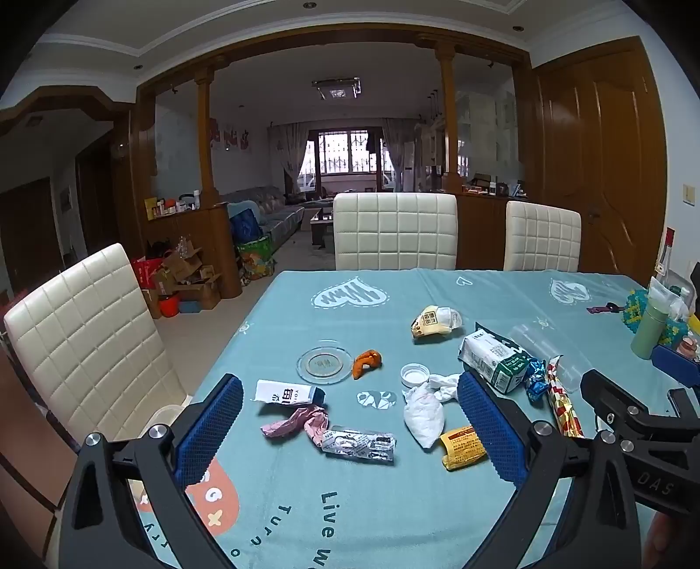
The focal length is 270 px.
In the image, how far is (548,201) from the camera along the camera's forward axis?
5.323ft

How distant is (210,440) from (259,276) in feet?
9.151

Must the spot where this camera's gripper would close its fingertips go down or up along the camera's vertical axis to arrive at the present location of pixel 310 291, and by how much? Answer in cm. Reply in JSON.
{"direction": "up", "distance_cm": 4.8}

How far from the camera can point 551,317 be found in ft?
1.529

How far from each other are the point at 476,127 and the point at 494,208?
3.301 ft

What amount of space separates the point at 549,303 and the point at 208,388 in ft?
2.375

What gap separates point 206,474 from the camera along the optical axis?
217 millimetres

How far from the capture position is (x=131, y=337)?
0.499m

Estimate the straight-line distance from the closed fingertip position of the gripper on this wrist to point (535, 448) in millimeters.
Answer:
93

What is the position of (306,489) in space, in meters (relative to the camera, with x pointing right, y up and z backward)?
(-0.044, -0.191, -0.215)

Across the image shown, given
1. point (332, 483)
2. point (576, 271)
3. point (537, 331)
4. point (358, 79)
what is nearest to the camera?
point (332, 483)

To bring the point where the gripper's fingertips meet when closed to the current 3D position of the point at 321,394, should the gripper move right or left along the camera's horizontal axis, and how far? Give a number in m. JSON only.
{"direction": "left", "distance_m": 0.034}

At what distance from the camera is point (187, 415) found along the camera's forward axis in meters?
0.074

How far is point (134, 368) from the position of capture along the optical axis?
49.9 cm

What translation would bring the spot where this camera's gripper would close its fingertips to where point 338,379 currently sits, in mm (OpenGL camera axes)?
(-16, -80, -235)

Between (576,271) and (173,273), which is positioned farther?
(173,273)

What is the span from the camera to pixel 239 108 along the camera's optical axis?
3483 mm

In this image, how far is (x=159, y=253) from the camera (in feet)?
6.531

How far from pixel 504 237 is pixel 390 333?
79.28 inches

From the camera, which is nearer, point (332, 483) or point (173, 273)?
point (332, 483)

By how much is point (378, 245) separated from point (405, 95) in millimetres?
4281

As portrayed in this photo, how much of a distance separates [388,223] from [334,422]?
2.184ft

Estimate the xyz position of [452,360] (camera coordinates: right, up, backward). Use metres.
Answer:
(0.157, -0.097, -0.388)

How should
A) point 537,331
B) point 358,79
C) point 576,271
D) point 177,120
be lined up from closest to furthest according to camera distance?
1. point 537,331
2. point 576,271
3. point 177,120
4. point 358,79

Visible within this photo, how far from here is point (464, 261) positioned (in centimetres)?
206.7

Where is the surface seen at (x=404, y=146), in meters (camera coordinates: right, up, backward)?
(1.144, 3.164, -4.935)

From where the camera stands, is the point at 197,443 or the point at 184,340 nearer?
the point at 197,443
